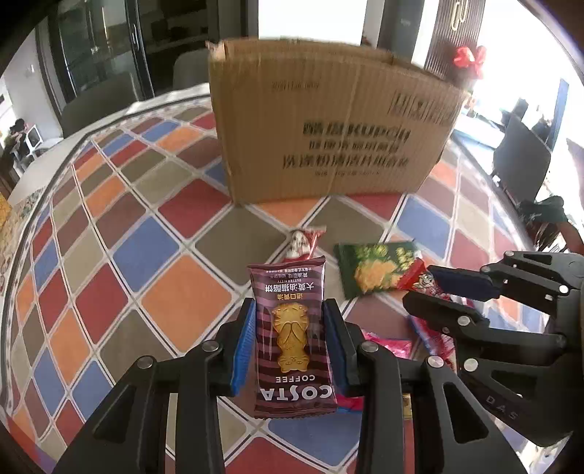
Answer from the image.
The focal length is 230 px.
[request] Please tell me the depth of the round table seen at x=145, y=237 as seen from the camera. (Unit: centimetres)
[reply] 20.5 cm
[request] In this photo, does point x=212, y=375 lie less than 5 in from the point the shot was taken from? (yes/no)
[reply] Yes
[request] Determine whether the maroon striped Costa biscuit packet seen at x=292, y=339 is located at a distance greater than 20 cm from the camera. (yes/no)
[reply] No
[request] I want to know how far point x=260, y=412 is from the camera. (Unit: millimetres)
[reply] 99 mm
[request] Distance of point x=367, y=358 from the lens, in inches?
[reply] 2.8 in
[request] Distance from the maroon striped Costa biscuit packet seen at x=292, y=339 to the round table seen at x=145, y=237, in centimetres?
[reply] 19.0 cm
